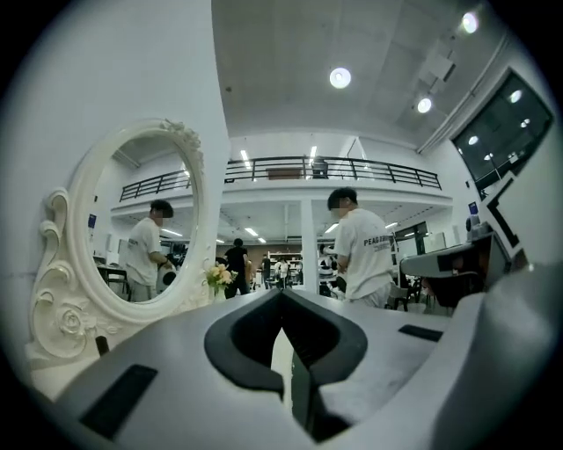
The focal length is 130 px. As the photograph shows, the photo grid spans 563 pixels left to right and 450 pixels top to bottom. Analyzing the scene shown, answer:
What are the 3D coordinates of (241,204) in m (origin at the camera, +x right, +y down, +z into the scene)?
(-0.882, -0.462, 2.913)

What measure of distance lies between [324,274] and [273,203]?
1.848m

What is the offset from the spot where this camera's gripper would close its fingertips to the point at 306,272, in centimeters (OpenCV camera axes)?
(48.0, 83.9, 229.1)

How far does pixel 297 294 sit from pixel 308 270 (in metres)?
2.495

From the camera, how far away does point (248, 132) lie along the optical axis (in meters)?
3.459

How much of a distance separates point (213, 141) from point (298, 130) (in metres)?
3.738

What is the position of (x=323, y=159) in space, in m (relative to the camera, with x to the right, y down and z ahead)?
(1.132, -1.739, 3.239)

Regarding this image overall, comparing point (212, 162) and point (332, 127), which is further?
point (332, 127)

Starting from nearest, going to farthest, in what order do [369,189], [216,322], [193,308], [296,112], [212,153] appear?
1. [216,322]
2. [193,308]
3. [212,153]
4. [369,189]
5. [296,112]

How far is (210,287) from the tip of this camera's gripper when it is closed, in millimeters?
661

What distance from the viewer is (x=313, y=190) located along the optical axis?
274.5cm

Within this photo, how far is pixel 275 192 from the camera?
2781 mm

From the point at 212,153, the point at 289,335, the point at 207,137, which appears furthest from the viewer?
the point at 212,153

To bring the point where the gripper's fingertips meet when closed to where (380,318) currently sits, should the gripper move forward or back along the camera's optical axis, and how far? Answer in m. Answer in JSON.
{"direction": "back", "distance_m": 0.057}

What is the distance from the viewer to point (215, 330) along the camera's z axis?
5.1 centimetres

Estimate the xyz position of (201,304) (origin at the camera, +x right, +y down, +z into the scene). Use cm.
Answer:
(-35.9, 36.5, 50.2)

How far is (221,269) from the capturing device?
680 mm

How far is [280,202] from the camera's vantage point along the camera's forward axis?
2.888 metres

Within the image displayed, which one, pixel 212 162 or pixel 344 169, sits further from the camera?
pixel 344 169

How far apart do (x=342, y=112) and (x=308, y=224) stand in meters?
3.591

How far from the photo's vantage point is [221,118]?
0.735 meters

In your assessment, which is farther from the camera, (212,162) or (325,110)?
(325,110)

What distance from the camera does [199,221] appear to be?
575 millimetres

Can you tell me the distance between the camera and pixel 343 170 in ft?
10.142

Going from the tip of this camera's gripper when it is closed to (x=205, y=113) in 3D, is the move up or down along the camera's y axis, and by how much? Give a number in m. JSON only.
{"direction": "up", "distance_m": 0.633}

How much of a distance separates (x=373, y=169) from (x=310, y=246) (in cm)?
283.4

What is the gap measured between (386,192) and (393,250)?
1.411m
